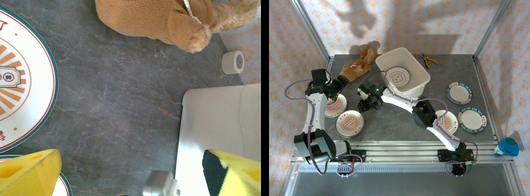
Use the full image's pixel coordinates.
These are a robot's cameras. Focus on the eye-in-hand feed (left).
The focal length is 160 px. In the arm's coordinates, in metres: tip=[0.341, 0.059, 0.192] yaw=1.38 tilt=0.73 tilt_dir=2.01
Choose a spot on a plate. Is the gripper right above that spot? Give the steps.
Plate: pixel (20, 81)
Spot straight below the gripper: (61, 117)
Gap right in the picture ≈ -0.050 m
Gap up in the picture ≈ 0.052 m
Picture right, in the arm's axes = (cos(yaw), sin(yaw)) = (cos(1.38), sin(1.38)) = (0.190, 0.982)
Picture up, in the arm's axes = (-sin(yaw), cos(yaw)) = (-0.982, 0.190)
Move = gap right × picture right + gap up × picture up = -0.050 × (0.190, 0.982) + 0.052 × (-0.982, 0.190) = (-0.061, -0.039) m
New position = tip + move = (0.341, 0.059) + (-0.061, -0.039) = (0.280, 0.020) m
Length of the move = √((-0.061)² + (-0.039)²) = 0.072 m
Lined up (within 0.02 m)? 0.072 ≥ 0.02, so no
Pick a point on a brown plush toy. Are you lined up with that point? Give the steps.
Brown plush toy: pixel (163, 20)
Spot straight below the gripper: (61, 117)
Gap right in the picture ≈ 0.129 m
Gap up in the picture ≈ 0.142 m
Picture right, in the arm's axes = (cos(yaw), sin(yaw)) = (cos(1.38), sin(1.38)) = (0.190, 0.982)
Picture up, in the arm's axes = (-sin(yaw), cos(yaw)) = (-0.982, 0.190)
Move = gap right × picture right + gap up × picture up = 0.129 × (0.190, 0.982) + 0.142 × (-0.982, 0.190) = (-0.115, 0.154) m
New position = tip + move = (0.341, 0.059) + (-0.115, 0.154) = (0.226, 0.213) m
Length of the move = √((-0.115)² + 0.154²) = 0.192 m
Lined up (within 0.02 m)? 0.192 ≥ 0.02, so no
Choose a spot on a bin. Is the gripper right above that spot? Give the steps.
Bin: pixel (216, 131)
Spot straight below the gripper: (61, 117)
Gap right in the picture ≈ 0.257 m
Gap up in the picture ≈ -0.040 m
Picture right, in the arm's axes = (cos(yaw), sin(yaw)) = (cos(1.38), sin(1.38)) = (0.190, 0.982)
Picture up, in the arm's axes = (-sin(yaw), cos(yaw)) = (-0.982, 0.190)
Move = gap right × picture right + gap up × picture up = 0.257 × (0.190, 0.982) + (-0.040) × (-0.982, 0.190) = (0.088, 0.245) m
New position = tip + move = (0.341, 0.059) + (0.088, 0.245) = (0.429, 0.304) m
Length of the move = √(0.088² + 0.245²) = 0.260 m
Lined up (within 0.02 m)? 0.260 ≥ 0.02, so no
